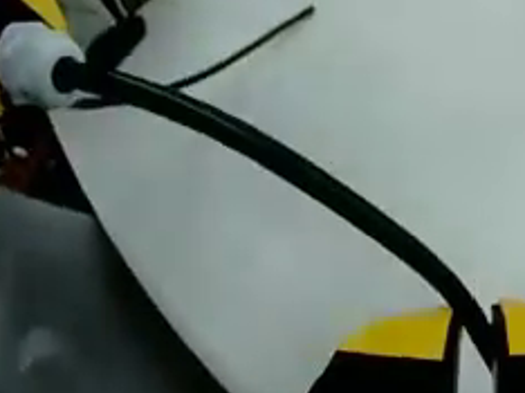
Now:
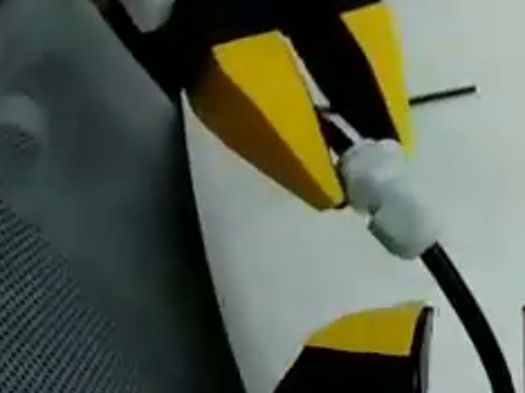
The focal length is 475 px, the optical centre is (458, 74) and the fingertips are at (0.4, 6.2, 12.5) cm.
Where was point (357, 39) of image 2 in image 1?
out of view
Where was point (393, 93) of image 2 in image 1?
out of view
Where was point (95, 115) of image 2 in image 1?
[25, 265]
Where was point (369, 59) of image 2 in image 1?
out of view
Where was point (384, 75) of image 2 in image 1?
out of view
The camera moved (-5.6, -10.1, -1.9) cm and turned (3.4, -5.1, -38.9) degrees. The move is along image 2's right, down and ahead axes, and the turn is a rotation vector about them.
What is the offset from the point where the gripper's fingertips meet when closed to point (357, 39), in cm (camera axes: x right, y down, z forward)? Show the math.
Match in image 1: out of view, so can't triangulate
Depth ≈ 13.2 cm
Right of the camera = (x - centre x) * depth / focal length = (357 - 458) * 13.2 / 475 = -2.8 cm
Down from the camera = (y - centre y) * depth / focal length = (39 - 74) * 13.2 / 475 = -1.0 cm
Offset = (right, down, depth) - fingertips = (-2.8, -1.0, 13.2) - (0.4, 6.2, 12.5) = (-3.2, -7.2, 0.7) cm
Between the fingers? no
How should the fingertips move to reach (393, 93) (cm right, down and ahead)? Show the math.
Match in image 1: out of view, so can't triangulate
Depth ≈ 13.5 cm
Right of the camera = (x - centre x) * depth / focal length = (393 - 458) * 13.5 / 475 = -1.8 cm
Down from the camera = (y - centre y) * depth / focal length = (93 - 74) * 13.5 / 475 = 0.5 cm
Offset = (right, down, depth) - fingertips = (-1.8, 0.5, 13.5) - (0.4, 6.2, 12.5) = (-2.2, -5.7, 1.0) cm
Between the fingers? no
